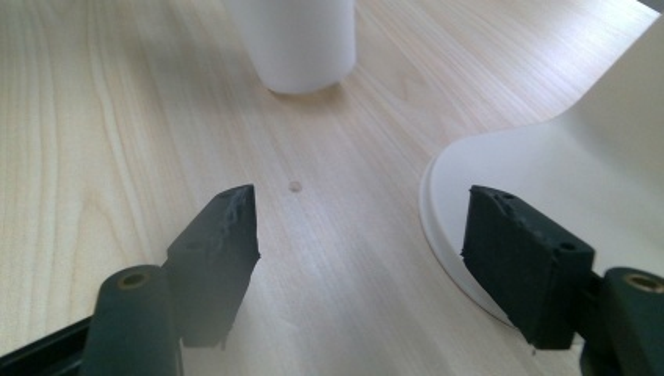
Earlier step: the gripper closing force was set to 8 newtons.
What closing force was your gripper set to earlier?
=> 8 newtons
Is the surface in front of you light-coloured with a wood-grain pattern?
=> Yes, it is.
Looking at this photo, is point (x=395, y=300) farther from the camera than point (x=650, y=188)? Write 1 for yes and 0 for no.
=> 0
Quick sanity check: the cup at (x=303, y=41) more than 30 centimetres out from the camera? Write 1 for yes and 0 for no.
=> 0
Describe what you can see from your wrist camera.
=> My two dark gripper fingers are open above a light wood-grain surface. A white, rounded object that looks like the bottom of a cup stands at the top, and a smooth white curved object with a rounded base is on the right. There is a small dark mark on the surface between them.
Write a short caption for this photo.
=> Open gripper above a wood-grain table with white objects
